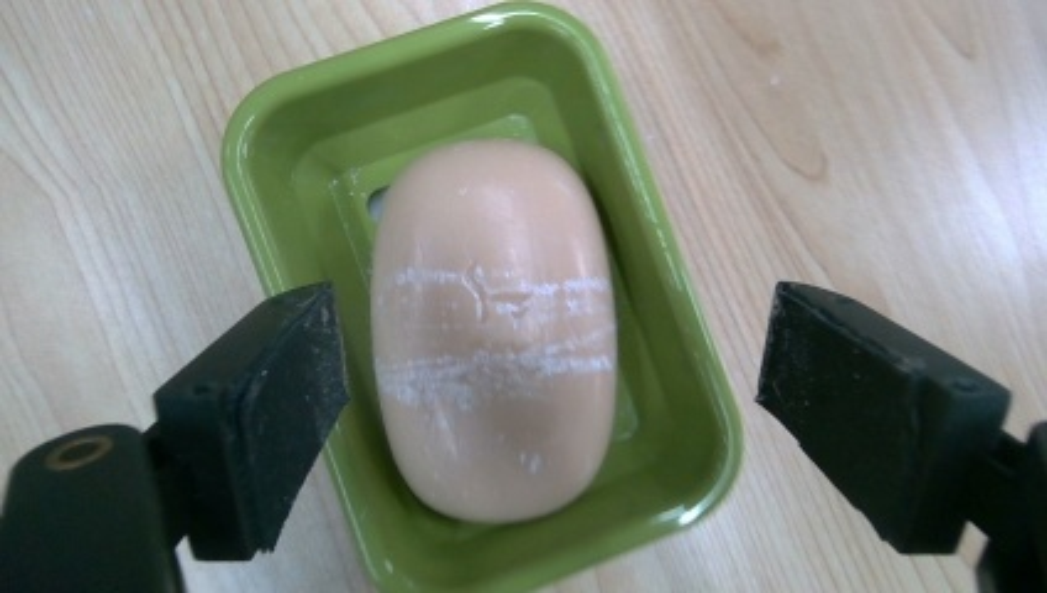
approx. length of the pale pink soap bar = 0.085 m
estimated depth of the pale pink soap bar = 0.112 m
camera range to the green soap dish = 0.124 m
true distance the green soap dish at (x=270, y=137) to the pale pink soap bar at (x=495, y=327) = 0.070 m
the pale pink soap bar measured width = 0.054 m
